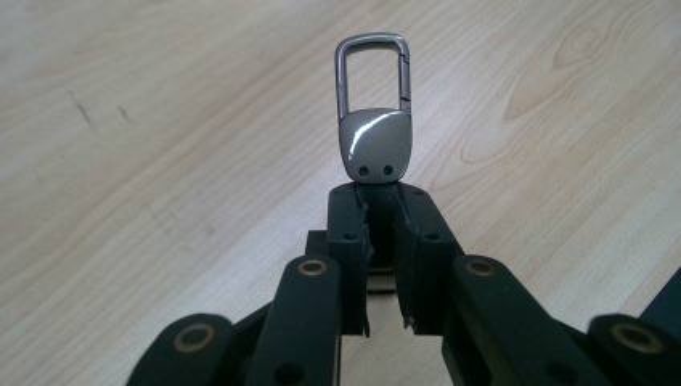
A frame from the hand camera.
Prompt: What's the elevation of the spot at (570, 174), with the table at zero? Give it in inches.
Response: It's 0.0 inches up.

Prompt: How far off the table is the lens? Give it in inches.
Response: It's 8.0 inches up.

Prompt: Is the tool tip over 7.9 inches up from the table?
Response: No.

